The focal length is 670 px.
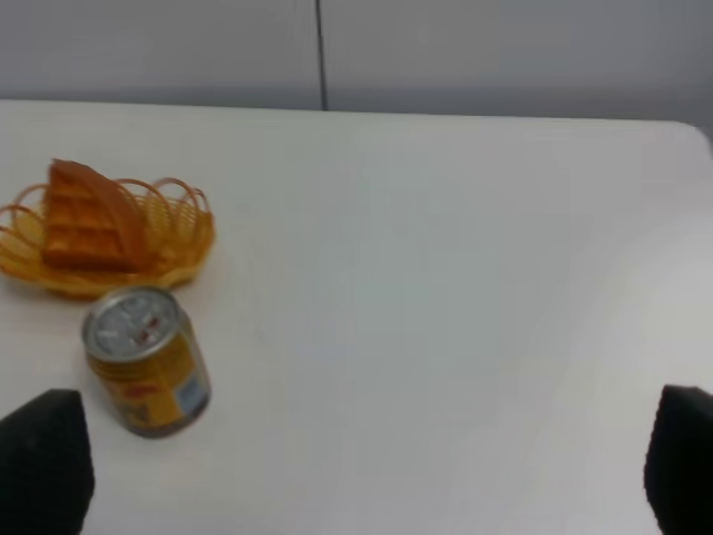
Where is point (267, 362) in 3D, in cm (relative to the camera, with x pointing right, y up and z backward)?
(-6.2, -6.6, -48.6)

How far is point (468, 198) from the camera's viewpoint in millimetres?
598

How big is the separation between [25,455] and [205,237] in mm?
442

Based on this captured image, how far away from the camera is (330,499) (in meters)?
0.41

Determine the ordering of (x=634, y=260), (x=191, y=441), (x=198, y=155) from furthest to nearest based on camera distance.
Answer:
(x=198, y=155) > (x=634, y=260) > (x=191, y=441)

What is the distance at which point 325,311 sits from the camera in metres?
0.52

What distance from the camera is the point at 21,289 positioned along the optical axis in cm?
54.1

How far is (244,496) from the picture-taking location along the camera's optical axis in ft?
1.37

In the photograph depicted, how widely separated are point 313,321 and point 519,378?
156 millimetres

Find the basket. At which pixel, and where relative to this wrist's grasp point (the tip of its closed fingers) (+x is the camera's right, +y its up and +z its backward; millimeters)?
(184, 229), offset (-143, 66, -432)

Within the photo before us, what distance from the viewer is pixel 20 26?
2.263ft

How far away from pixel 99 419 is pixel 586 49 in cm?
55.1

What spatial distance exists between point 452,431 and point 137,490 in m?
0.20

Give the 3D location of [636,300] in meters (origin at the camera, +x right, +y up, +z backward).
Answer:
(0.214, -0.022, -0.513)

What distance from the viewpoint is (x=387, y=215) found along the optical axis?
1.927 ft

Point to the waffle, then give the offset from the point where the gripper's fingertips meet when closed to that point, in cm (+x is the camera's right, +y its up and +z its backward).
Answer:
[88,217], offset (-20.5, 7.1, -39.1)

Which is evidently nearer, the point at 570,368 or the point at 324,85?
the point at 570,368

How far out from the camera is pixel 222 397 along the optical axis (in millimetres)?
467

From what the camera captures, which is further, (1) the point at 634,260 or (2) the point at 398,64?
(2) the point at 398,64
